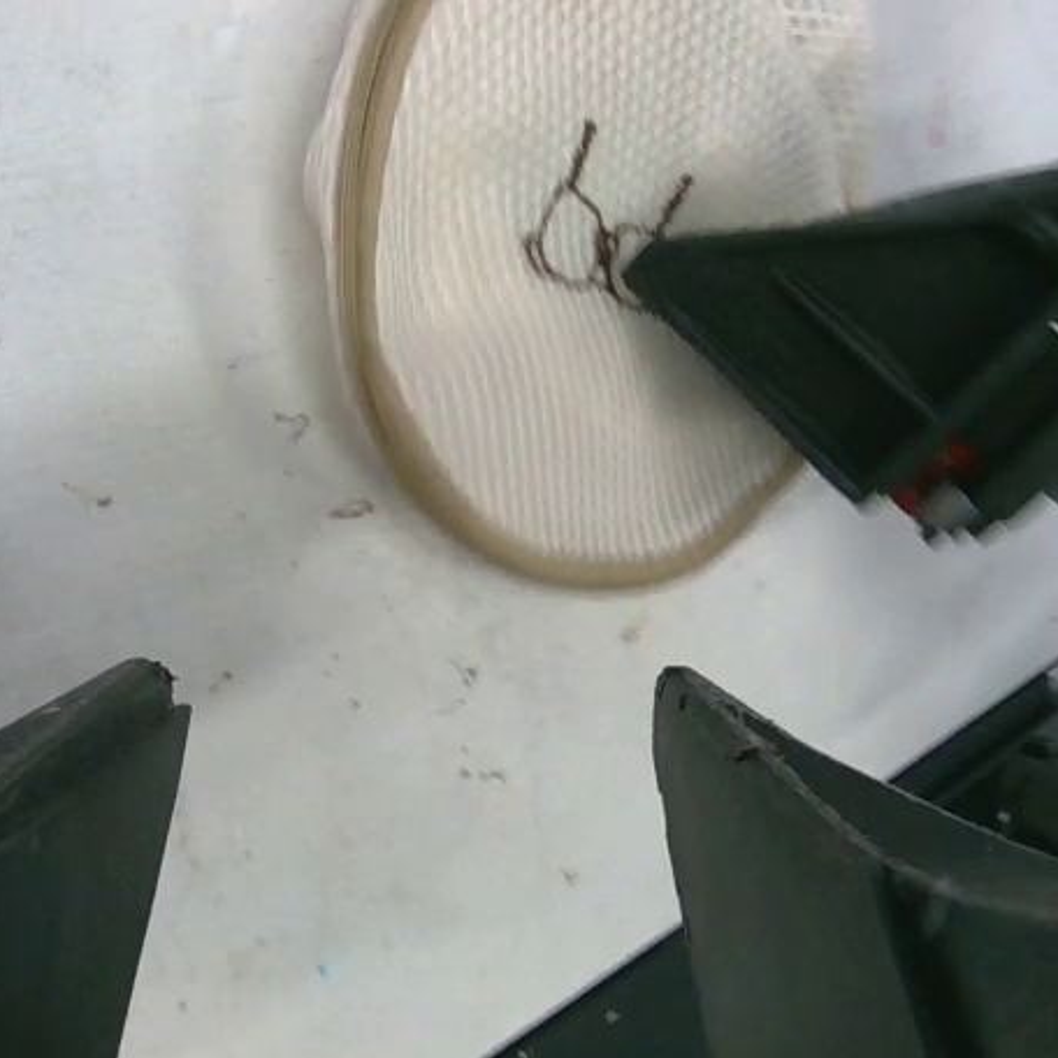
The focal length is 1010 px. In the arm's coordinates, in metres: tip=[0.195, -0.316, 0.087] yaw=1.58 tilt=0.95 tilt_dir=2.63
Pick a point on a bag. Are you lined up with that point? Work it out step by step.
Bag: at (548, 128)
Where the gripper would land if lowered vertically: (209, 616)
Gap right in the image: about 0.075 m
Gap up in the image: about 0.109 m
Image right, in the arm's axes = (cos(yaw), sin(yaw)) = (cos(1.58), sin(1.58)) = (-0.009, 1.000)
Image up, in the arm's axes = (-sin(yaw), cos(yaw)) = (-1.000, -0.009)
Move = gap right * image right + gap up * image up = 0.075 * (-0.009, 1.000) + 0.109 * (-1.000, -0.009) = (-0.110, 0.074) m
New position = tip + move = (0.195, -0.316) + (-0.110, 0.074) = (0.085, -0.242) m
Distance to move = sqrt((-0.110)^2 + 0.074^2) = 0.133 m
Lined up (within 0.02 m)? 0.133 >= 0.02, so no
